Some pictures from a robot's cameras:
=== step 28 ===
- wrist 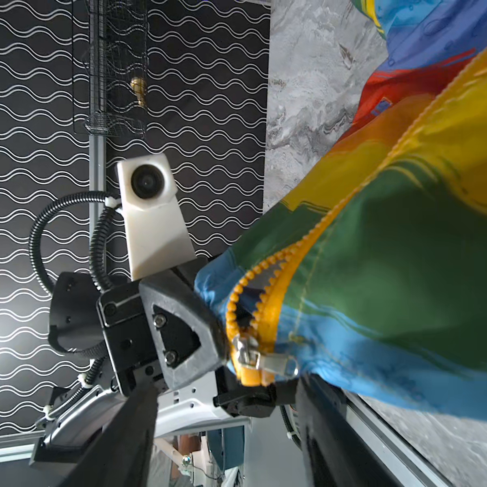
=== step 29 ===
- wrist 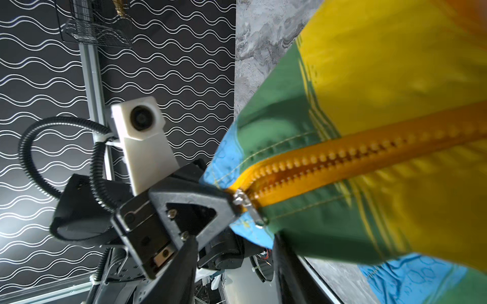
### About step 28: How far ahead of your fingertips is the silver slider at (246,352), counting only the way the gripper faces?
1 centimetre

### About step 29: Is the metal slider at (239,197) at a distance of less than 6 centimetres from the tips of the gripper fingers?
yes

